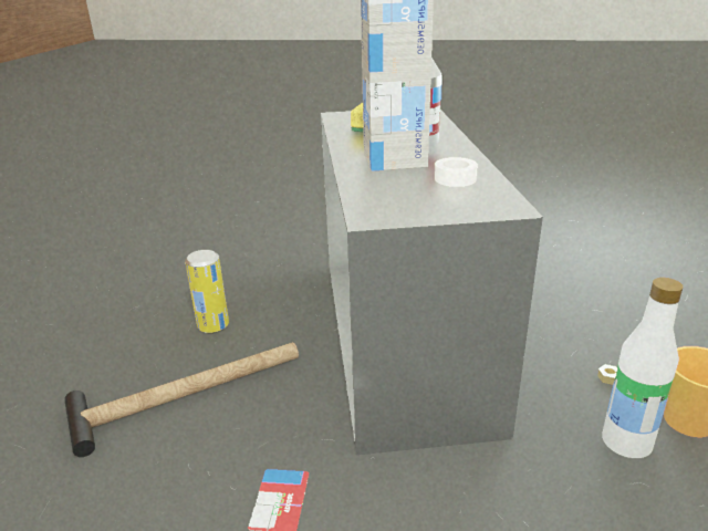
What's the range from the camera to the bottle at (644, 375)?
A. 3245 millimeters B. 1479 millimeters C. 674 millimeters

C

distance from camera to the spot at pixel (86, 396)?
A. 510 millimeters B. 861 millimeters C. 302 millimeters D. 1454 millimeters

B

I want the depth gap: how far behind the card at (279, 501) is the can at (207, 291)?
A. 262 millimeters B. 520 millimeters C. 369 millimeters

A

